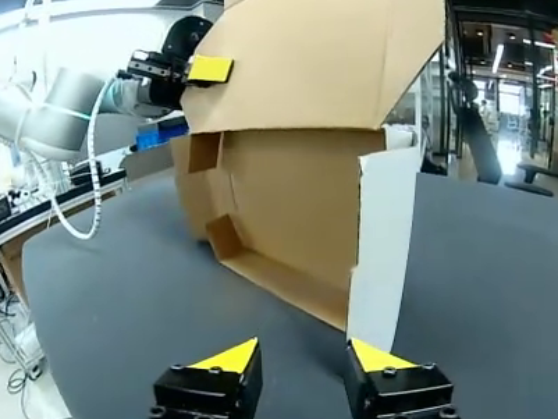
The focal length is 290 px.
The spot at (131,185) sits 1771 millimetres from the camera.
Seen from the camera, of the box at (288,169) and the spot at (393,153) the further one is the box at (288,169).
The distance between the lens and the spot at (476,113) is 1267 millimetres.
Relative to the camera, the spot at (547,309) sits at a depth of 161 millimetres.
